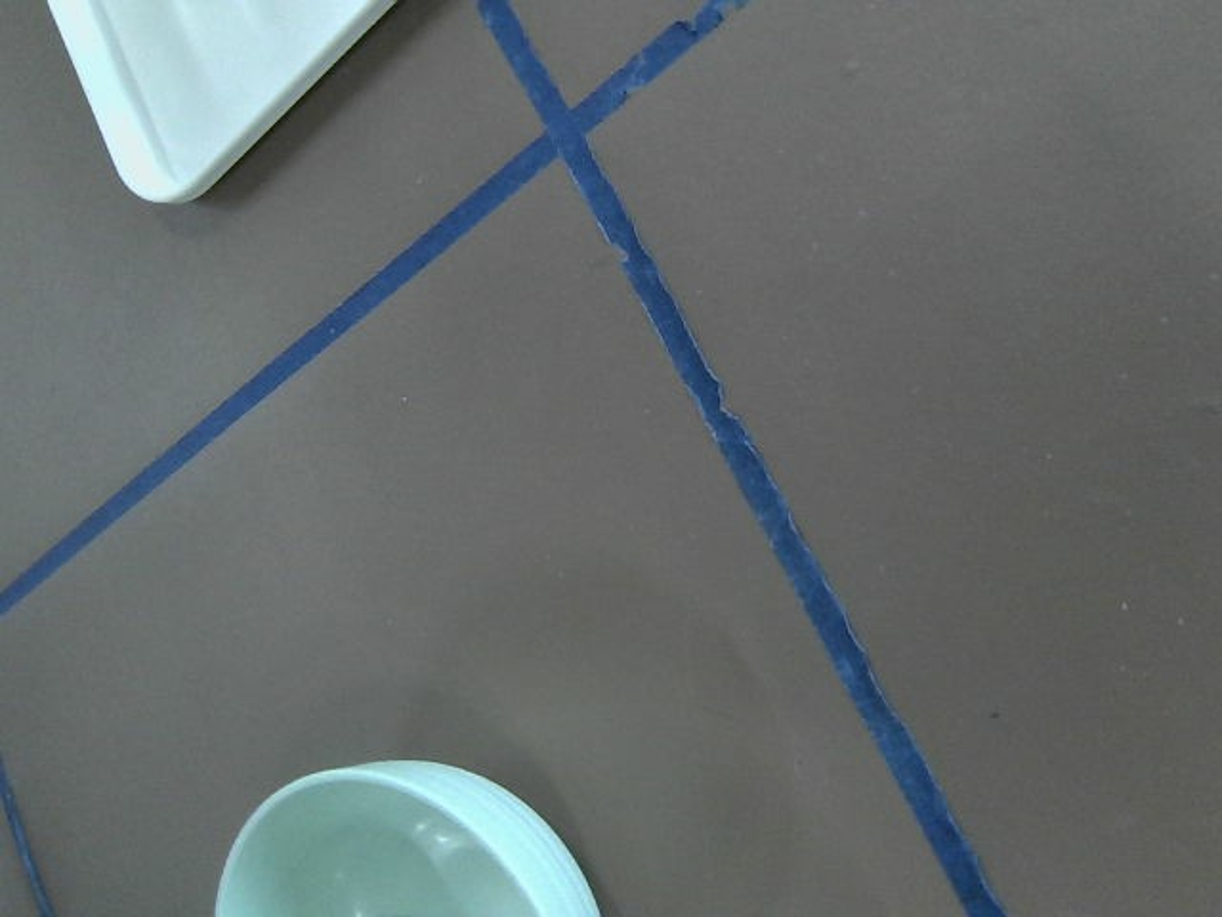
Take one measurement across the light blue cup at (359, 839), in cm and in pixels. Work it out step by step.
Real size ≈ 10.2 cm
Edges: (237, 839), (558, 839)
Size in the image = 558 - 237 = 321 px
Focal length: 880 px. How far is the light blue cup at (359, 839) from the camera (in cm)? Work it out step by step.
Depth = focal length · real size / size in the image = 880 · 10.2 / 321 = 28.0 cm
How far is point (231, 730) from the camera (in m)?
0.36
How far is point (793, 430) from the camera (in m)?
0.26
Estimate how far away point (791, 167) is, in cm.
25.4
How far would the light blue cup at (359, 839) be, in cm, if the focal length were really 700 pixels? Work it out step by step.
Depth = focal length · real size / size in the image = 700 · 10.2 / 321 = 22.2 cm
